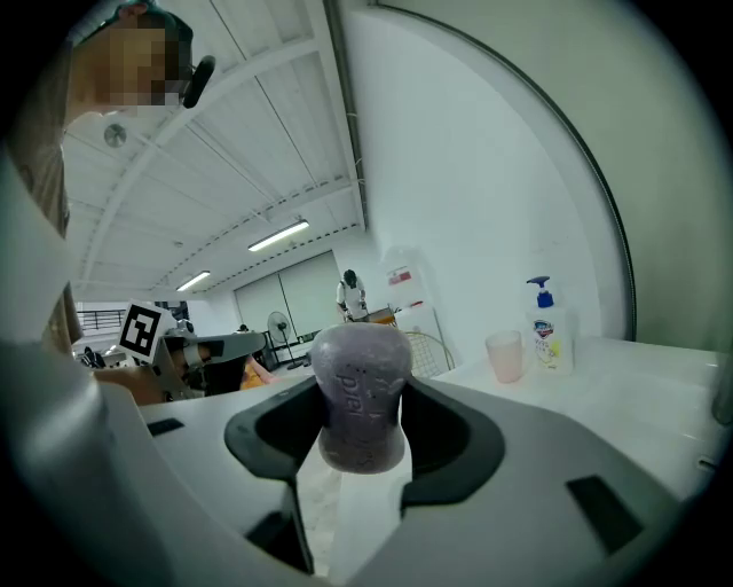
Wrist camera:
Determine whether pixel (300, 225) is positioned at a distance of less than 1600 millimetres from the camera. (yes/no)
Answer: no
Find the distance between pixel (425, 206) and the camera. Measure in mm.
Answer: approx. 849 millimetres
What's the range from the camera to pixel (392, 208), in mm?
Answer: approx. 1556 millimetres
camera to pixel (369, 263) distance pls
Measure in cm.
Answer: approx. 474.7 centimetres
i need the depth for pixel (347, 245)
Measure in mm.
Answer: approx. 4755 millimetres
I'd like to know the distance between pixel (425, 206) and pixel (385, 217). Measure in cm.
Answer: approx. 125.8 centimetres
